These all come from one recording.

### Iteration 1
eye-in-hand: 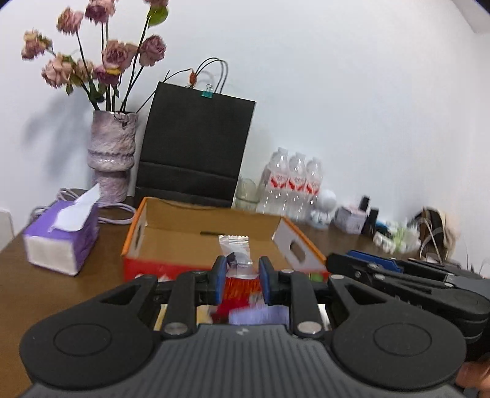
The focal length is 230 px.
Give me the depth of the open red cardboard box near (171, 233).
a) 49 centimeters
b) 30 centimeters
a)

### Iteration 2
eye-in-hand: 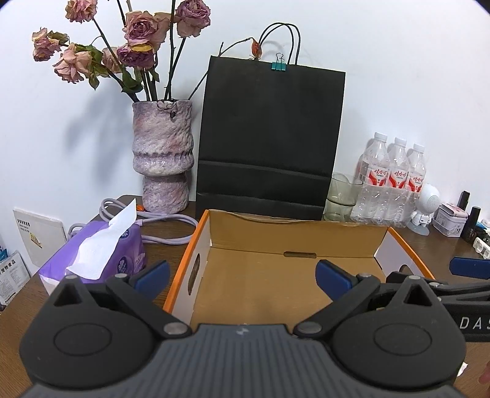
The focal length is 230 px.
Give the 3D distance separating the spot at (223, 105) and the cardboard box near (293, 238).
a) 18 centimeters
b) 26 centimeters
b)
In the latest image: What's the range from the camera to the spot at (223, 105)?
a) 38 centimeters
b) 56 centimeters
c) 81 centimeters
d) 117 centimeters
a)

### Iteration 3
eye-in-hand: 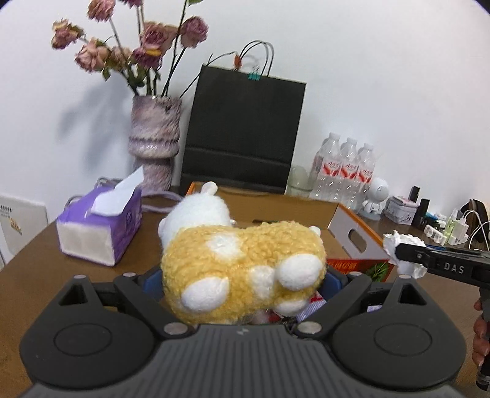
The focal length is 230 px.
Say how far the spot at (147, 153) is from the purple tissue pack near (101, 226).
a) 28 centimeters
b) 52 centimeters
a)
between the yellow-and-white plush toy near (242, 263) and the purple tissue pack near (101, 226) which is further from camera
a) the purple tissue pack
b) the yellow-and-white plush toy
a)

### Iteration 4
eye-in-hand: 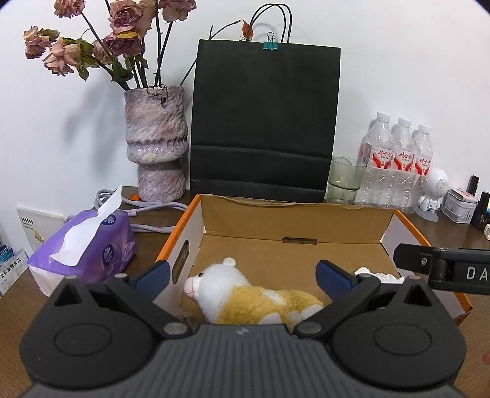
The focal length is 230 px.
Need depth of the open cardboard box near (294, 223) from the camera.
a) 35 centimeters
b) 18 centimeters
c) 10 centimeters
a)
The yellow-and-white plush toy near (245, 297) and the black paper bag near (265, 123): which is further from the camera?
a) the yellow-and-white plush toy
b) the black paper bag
b)
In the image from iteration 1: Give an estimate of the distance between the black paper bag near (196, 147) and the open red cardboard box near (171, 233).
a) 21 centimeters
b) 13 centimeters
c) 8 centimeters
a)
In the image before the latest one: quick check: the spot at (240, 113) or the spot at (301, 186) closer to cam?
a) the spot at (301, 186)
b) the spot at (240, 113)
b)
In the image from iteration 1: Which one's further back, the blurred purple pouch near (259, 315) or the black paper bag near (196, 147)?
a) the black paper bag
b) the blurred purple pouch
a)
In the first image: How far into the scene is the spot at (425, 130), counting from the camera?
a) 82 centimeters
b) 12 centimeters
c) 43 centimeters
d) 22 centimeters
a)
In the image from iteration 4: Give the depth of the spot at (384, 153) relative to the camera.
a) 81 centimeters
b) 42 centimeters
b)
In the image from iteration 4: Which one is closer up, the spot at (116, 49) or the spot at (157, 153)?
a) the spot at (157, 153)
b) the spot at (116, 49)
b)
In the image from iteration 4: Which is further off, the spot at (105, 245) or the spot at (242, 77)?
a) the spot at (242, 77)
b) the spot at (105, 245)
a)
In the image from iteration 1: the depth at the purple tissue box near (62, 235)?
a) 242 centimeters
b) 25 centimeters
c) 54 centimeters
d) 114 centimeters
b)
